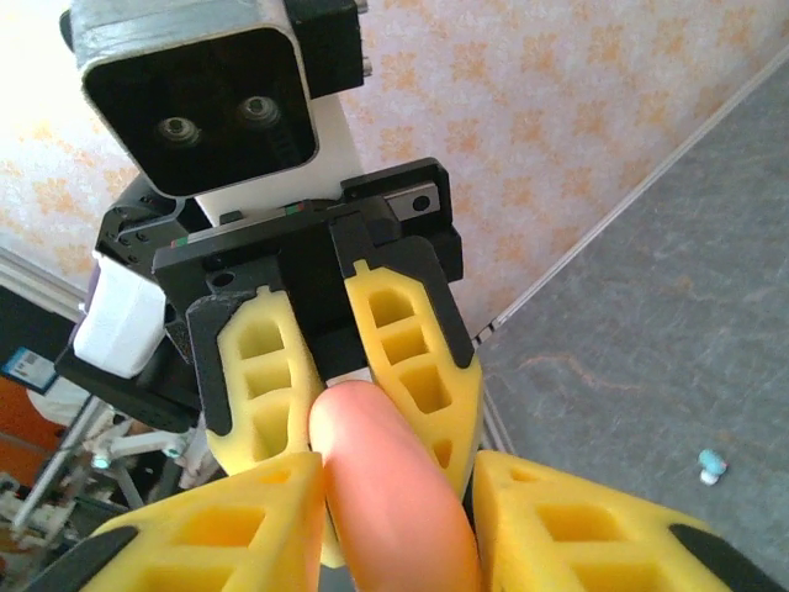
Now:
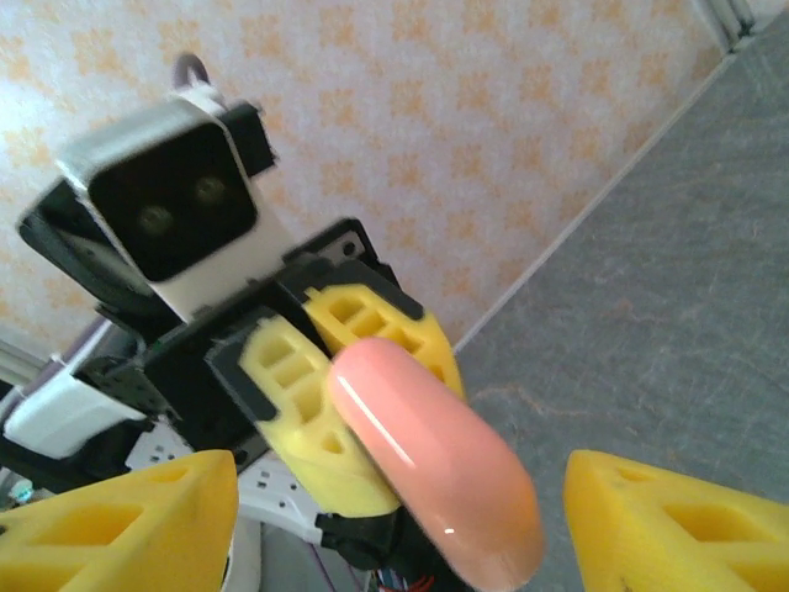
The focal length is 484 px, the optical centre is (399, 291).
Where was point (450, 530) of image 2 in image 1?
moved
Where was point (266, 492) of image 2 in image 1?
hidden
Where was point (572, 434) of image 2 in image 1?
[623, 407]
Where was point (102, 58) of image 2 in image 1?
hidden
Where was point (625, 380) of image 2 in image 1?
[680, 358]
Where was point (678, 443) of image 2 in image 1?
[732, 424]
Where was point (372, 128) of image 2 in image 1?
[433, 93]
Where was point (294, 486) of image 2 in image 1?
hidden
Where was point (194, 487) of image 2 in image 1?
on the gripper
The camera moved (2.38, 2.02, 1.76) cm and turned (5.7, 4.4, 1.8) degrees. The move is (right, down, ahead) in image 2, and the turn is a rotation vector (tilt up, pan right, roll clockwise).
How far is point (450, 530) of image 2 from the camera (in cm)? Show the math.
Match in image 1: it moved, so can't triangulate
Estimated depth ≈ 8.7 cm
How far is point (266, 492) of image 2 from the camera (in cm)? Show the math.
Match in image 1: hidden, so can't triangulate
Estimated depth ≈ 44.2 cm
